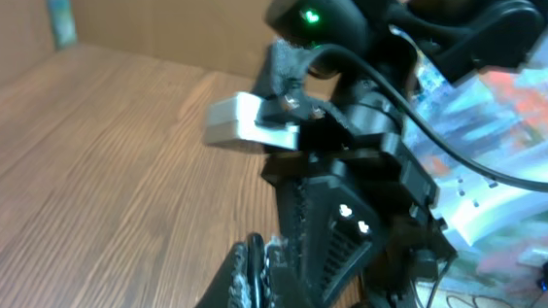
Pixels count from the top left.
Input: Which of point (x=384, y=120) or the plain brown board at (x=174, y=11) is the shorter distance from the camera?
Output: point (x=384, y=120)
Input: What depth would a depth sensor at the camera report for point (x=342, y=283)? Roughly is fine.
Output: roughly 187 millimeters
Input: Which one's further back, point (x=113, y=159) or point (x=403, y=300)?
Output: point (x=113, y=159)
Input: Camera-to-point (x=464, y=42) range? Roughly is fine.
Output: roughly 190 millimeters
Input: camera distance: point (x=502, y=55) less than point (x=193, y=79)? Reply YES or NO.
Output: YES
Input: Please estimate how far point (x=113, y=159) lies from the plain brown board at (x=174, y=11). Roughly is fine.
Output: roughly 431 millimeters
